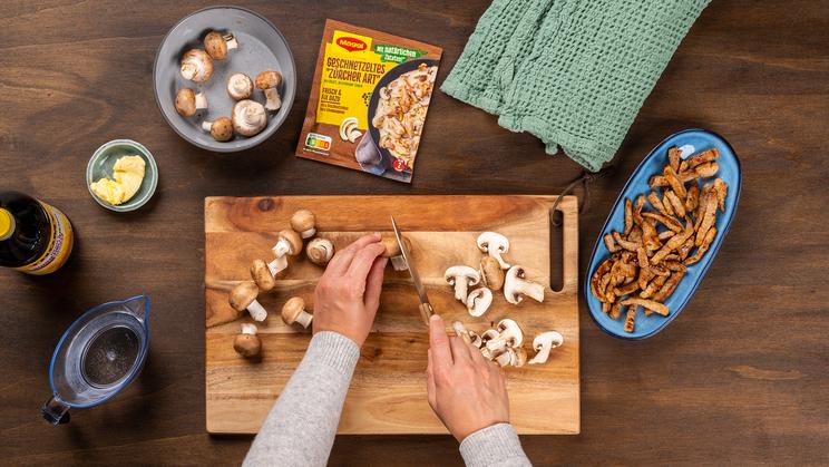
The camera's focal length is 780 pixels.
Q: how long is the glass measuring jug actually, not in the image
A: 15.7cm
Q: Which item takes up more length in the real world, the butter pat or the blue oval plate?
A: the blue oval plate
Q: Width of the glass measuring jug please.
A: 8.1cm
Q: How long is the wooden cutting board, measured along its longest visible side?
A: 36.2cm
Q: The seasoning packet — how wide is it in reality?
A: 11.9cm
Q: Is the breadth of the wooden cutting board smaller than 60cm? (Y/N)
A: Y
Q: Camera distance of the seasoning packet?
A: 78.9cm
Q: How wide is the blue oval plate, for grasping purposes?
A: 10.8cm
